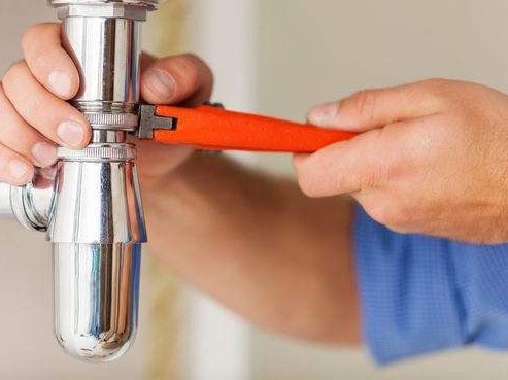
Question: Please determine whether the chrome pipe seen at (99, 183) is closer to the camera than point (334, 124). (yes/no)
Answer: yes

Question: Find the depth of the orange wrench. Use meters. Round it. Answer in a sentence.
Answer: As far as I can tell, the orange wrench is 1.07 meters from the camera.

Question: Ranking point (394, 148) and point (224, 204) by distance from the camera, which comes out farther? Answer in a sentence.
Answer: Comparing point (394, 148) with point (224, 204), the object at greater depth is point (224, 204).

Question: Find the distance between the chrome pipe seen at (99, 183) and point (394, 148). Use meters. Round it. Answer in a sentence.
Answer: The Euclidean distance from the chrome pipe seen at (99, 183) to point (394, 148) measures 0.26 meters.

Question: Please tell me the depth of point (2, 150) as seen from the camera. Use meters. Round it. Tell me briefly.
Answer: In camera coordinates, point (2, 150) has a depth of 1.11 meters.

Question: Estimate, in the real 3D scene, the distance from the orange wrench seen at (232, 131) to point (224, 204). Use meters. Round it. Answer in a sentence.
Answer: The straight-line distance between the orange wrench seen at (232, 131) and point (224, 204) is 0.52 meters.

